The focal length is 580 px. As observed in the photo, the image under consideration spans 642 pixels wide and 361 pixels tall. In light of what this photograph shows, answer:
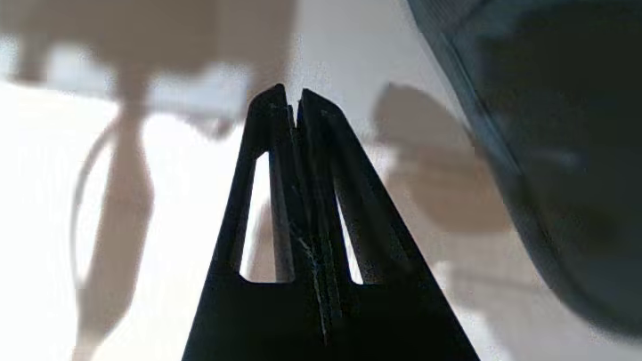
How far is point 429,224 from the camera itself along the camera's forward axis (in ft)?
0.887

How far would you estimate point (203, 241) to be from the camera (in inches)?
10.99

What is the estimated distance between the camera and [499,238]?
10.54 inches

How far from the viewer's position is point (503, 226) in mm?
267
